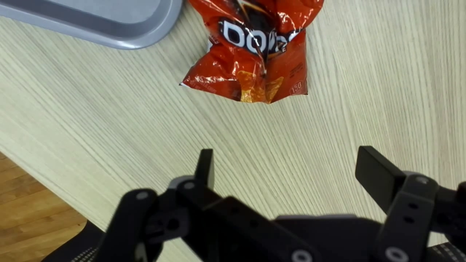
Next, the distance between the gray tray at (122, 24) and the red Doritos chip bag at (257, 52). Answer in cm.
14.2 cm
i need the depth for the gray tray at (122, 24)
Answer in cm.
25.1 cm
